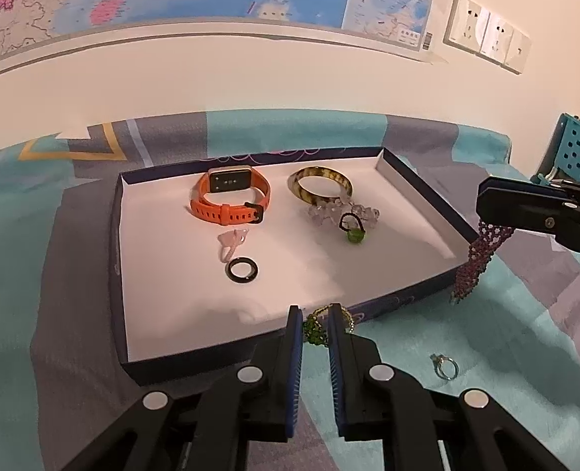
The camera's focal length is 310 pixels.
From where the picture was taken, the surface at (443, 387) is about 17.1 cm away.
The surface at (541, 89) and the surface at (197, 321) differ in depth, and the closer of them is the surface at (197, 321).
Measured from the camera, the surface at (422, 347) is 19.4 cm away.
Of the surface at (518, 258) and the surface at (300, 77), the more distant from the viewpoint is the surface at (300, 77).
